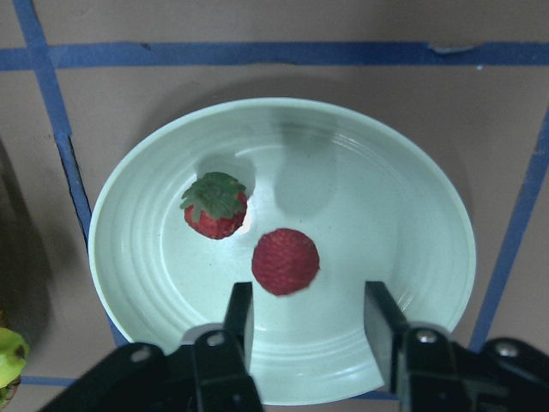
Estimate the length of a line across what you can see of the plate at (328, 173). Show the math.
Actual size ≈ 19.0 cm
Opposite edges: (116, 167), (455, 324)
Apparent size = √((455 − 116)² + (324 − 167)²) = 374 px
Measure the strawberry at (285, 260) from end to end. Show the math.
Actual size ≈ 3.2 cm
Opposite edges: (285, 228), (285, 294)
Apparent size = 294 − 228 = 66 px
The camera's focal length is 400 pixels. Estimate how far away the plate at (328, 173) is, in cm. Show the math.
Depth = focal length × actual size / apparent size = 400 × 19.0 / 374 = 20.3 cm
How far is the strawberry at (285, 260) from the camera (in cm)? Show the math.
Depth = focal length × actual size / apparent size = 400 × 3.2 / 66 = 19.4 cm
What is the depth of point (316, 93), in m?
0.183
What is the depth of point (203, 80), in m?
0.183
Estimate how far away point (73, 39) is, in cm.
17.7
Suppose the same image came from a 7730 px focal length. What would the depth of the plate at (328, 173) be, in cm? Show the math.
Depth = focal length × actual size / apparent size = 7730 × 19.0 / 374 = 392.7 cm
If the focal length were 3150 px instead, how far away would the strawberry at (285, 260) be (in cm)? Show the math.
Depth = focal length × actual size / apparent size = 3150 × 3.2 / 66 = 152.7 cm
